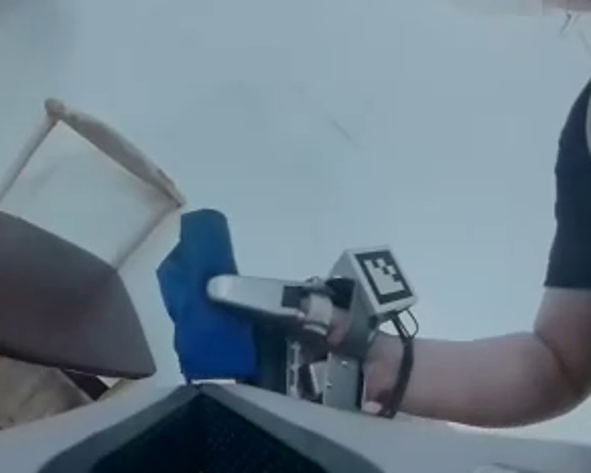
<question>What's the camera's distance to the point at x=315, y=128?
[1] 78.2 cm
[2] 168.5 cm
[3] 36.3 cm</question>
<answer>[1]</answer>
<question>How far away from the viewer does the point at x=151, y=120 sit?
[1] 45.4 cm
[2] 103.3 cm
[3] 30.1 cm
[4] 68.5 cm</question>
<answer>[4]</answer>
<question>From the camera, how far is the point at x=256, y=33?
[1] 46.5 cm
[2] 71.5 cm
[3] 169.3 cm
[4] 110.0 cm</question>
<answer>[2]</answer>
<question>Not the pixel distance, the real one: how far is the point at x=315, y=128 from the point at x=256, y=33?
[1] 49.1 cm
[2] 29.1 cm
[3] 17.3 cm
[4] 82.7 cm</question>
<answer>[2]</answer>
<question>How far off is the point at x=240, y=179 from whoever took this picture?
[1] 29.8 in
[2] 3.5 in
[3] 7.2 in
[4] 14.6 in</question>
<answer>[1]</answer>
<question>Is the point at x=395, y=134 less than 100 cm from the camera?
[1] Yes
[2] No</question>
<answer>[1]</answer>
